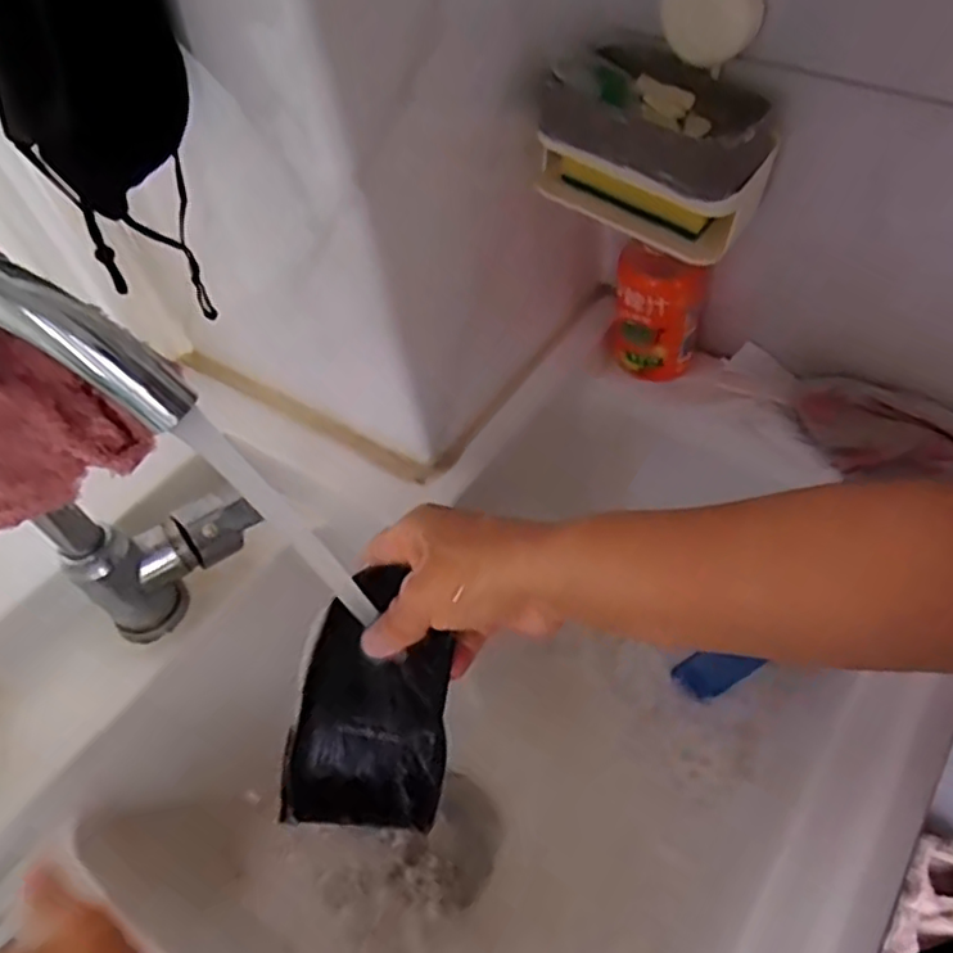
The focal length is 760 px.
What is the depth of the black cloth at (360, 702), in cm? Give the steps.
Endpoints: (381, 565), (358, 827)
Actual span ≈ 13.9 cm
Span in the image = √((381 - 358)² + (827 - 565)²) = 263 px
Distance from the camera = focal length · actual span / span in the image = 760 · 13.9 / 263 = 40.2 cm
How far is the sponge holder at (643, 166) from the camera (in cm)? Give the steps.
Endpoints: (539, 88), (762, 195)
Actual span ≈ 15.1 cm
Span in the image = √((762 - 539)² + (195 - 88)²) = 247 px
Distance from the camera = focal length · actual span / span in the image = 760 · 15.1 / 247 = 46.5 cm
